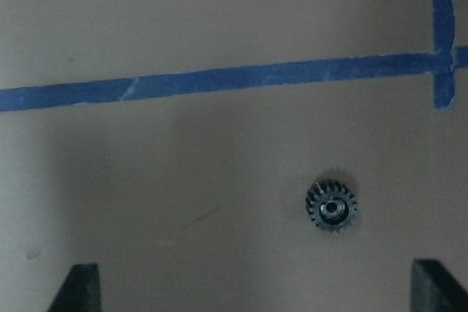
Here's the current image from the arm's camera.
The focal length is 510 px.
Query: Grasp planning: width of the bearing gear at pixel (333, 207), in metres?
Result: 0.023 metres
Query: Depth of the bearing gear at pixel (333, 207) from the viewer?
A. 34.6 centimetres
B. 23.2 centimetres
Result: B
